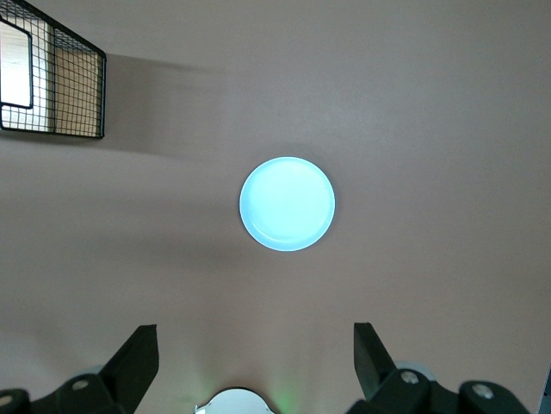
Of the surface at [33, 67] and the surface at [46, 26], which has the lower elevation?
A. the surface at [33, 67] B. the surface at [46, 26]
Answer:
B
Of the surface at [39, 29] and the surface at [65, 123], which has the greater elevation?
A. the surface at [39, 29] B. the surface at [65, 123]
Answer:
A
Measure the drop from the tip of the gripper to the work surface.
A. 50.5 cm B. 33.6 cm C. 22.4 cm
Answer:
A
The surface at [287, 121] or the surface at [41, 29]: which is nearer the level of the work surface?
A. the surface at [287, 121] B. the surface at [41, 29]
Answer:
A
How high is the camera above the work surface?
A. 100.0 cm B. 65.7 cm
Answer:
B
